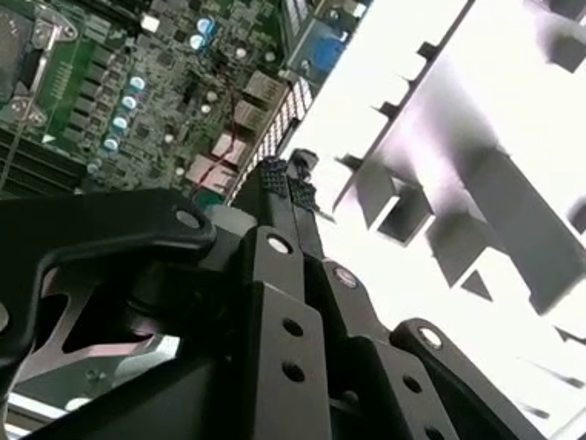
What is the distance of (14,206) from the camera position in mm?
90

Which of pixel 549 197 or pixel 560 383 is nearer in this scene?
pixel 549 197

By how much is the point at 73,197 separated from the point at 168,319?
2.7 cm

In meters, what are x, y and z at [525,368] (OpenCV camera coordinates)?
(0.181, 0.117, 0.495)

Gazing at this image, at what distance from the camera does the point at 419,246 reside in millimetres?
428

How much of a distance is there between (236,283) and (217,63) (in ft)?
0.823

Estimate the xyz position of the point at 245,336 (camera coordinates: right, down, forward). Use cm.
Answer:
(-0.7, 1.7, 8.9)

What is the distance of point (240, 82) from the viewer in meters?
0.340

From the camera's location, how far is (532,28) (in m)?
0.356

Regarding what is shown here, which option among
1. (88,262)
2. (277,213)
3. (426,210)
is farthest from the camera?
(426,210)

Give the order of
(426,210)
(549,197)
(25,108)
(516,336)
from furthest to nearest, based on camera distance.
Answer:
(516,336), (549,197), (426,210), (25,108)

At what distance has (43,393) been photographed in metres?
0.262

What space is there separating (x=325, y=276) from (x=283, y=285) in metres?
0.017

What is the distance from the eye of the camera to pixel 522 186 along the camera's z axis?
13.85 inches

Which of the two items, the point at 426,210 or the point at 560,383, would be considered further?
the point at 560,383

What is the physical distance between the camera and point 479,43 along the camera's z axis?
359 mm

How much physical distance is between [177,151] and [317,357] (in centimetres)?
28.8

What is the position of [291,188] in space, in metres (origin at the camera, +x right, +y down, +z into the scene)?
(-0.001, -0.008, 0.160)

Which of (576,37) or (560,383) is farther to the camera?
(560,383)

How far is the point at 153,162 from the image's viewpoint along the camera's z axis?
1.196 ft

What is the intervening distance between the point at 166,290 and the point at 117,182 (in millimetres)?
280

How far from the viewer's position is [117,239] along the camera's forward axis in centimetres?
9.6

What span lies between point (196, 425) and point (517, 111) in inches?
13.75
